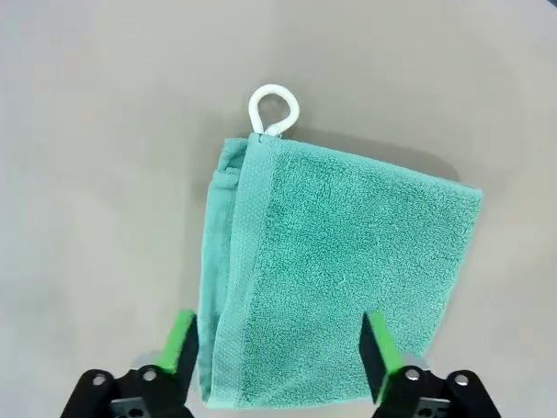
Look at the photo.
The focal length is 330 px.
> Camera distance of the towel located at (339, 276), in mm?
196
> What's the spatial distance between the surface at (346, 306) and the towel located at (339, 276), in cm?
2.3
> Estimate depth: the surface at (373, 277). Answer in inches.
7.8
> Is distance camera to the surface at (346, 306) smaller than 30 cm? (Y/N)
Y.
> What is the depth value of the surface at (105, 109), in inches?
7.1
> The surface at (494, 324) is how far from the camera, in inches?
9.9
